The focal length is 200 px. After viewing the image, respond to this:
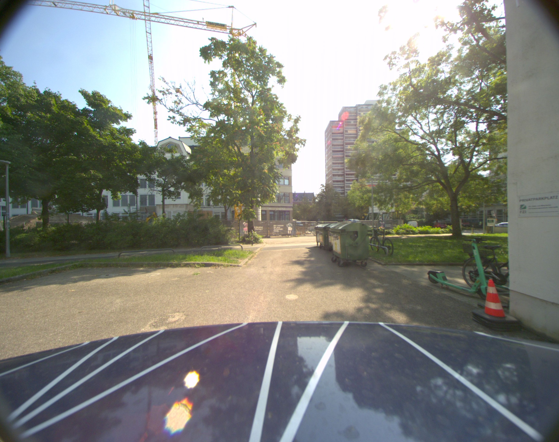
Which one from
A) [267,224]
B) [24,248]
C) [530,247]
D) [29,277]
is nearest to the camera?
[530,247]

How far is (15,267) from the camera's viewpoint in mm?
7780

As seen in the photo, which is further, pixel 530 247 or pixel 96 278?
pixel 96 278

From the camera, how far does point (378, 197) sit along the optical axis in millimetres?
19468

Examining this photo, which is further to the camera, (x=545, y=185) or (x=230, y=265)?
(x=230, y=265)

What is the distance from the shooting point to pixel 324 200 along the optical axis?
5383cm

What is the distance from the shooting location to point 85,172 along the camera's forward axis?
45.4 feet

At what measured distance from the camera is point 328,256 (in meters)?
9.10

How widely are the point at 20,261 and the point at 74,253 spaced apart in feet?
6.00

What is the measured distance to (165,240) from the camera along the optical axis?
12.1m

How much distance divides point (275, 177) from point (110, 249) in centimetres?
1090

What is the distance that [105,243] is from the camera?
11154mm

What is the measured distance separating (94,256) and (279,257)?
990 centimetres

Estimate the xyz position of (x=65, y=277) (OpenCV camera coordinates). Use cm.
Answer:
(-679, 170, 620)

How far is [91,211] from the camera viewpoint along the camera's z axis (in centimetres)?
1120

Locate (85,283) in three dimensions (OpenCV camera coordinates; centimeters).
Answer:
(-546, 168, 548)

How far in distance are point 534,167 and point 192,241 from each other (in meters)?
14.2

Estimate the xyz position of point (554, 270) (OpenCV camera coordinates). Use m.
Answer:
(3.16, 0.54, 2.26)

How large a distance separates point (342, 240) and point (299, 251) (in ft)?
15.8

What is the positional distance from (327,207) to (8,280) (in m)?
52.8

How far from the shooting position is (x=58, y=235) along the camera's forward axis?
36.5ft

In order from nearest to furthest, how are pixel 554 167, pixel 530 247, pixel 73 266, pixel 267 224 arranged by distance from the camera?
pixel 554 167, pixel 530 247, pixel 73 266, pixel 267 224

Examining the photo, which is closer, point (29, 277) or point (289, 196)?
point (29, 277)
